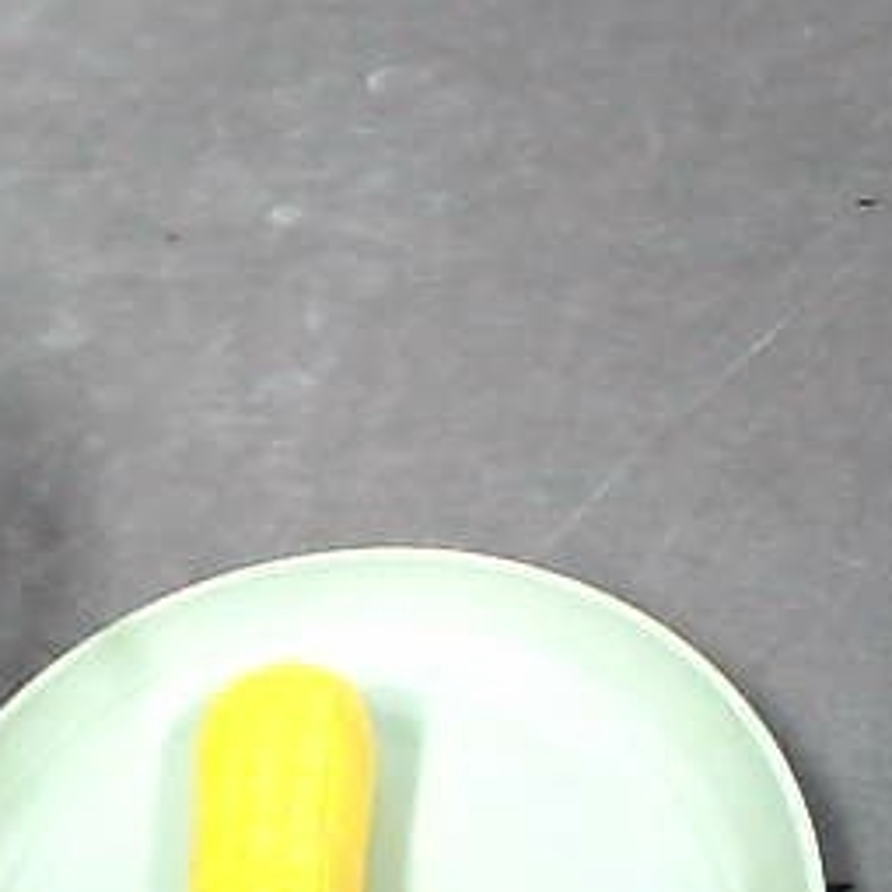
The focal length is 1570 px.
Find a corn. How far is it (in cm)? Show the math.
Pixel: (285, 788)
Endpoints: (196, 818), (364, 827)
Size in the image = √((364 − 196)² + (827 − 818)²) = 168 px
Actual size ≈ 3.6 cm
Distance = focal length × actual size / size in the image = 1570 × 3.6 / 168 = 33.6 cm
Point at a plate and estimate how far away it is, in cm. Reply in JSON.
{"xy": [596, 841], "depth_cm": 35.0}
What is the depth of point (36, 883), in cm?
37.3
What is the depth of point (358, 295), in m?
0.507
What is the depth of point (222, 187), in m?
0.564
